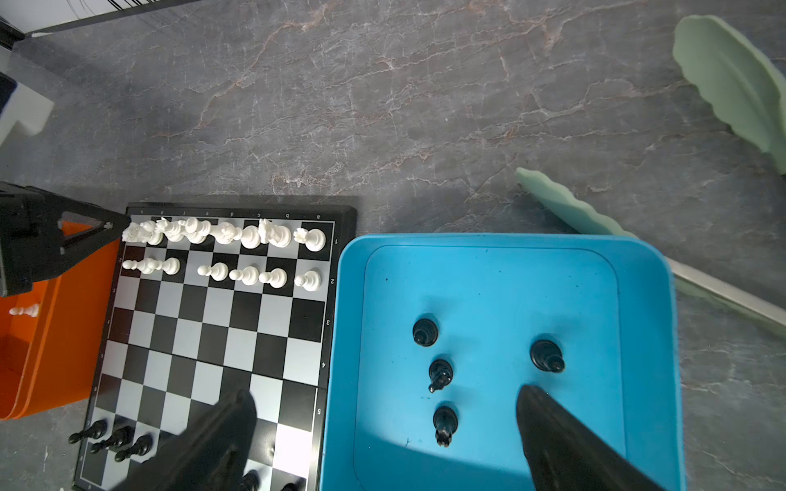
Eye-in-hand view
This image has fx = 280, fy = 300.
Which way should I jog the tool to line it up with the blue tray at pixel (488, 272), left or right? right
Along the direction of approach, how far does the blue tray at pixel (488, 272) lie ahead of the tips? 11.5 cm
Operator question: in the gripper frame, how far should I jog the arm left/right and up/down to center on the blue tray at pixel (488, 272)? right 8.2 cm / down 2.5 cm
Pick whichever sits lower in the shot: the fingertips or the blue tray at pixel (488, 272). the fingertips
